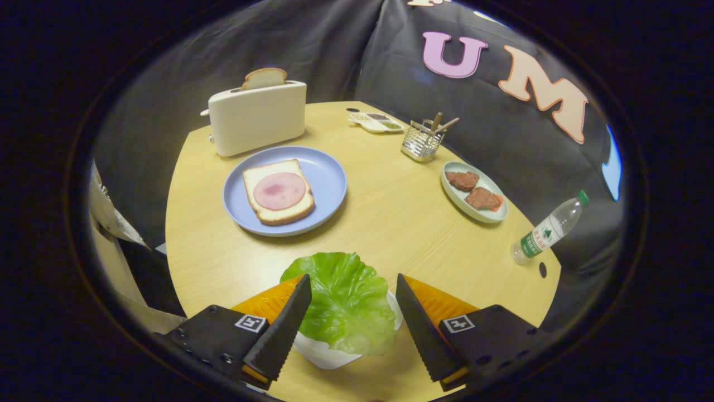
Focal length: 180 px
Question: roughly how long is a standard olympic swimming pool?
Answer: an olympic swimming pool is 50 metres long.

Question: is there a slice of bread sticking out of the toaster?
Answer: yes, there is

Question: what's the gap in depth from pixel (490, 308) to the toaster at (257, 117)
No need to be exact. Answer in a sentence.
Answer: How much farther the toaster at (257, 117) is than pixel (490, 308) from the camera: 219 mm.

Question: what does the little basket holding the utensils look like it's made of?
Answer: it looks like it's made of shiny metal wire.

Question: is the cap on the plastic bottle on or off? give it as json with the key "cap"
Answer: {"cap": "on"}

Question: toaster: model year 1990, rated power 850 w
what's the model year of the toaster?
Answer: 1990

Question: Let me know the depth of the spot at (284, 190). No need to be exact. Answer in a sentence.
Answer: The depth of the spot at (284, 190) is 271 mm.

